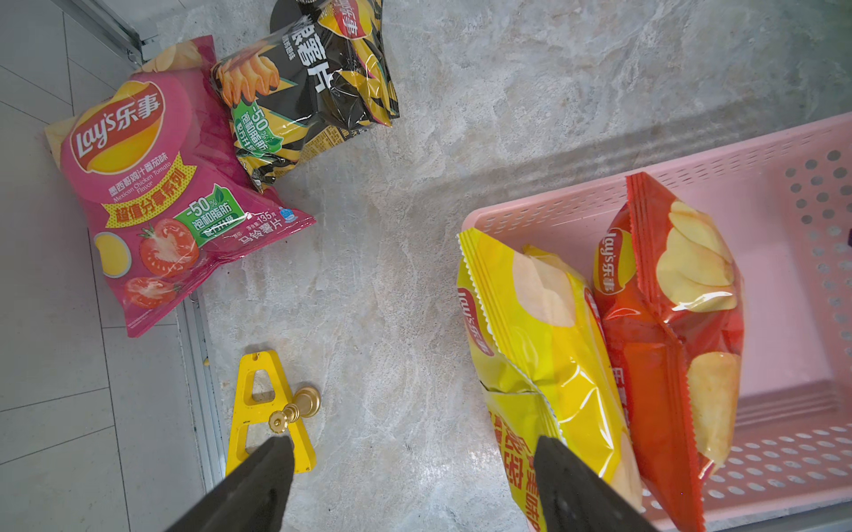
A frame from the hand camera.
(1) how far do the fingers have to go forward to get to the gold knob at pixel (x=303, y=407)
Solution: 16.0 centimeters
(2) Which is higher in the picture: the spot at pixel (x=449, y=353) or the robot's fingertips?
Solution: the spot at pixel (x=449, y=353)
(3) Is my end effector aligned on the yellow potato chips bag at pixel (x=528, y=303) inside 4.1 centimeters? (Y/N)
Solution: N
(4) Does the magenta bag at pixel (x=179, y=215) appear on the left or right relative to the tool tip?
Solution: left
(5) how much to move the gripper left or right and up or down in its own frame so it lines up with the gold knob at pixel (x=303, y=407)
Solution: 11.6 centimeters left, then 16.6 centimeters down
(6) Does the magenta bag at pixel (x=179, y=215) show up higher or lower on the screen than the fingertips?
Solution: higher
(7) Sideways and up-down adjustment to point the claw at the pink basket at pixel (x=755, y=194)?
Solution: 35.6 centimeters right, then 2.2 centimeters up
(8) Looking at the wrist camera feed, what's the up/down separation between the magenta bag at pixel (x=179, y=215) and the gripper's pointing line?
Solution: 1.2 centimeters up
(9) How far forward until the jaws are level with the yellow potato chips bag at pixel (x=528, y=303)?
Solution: 6.9 centimeters
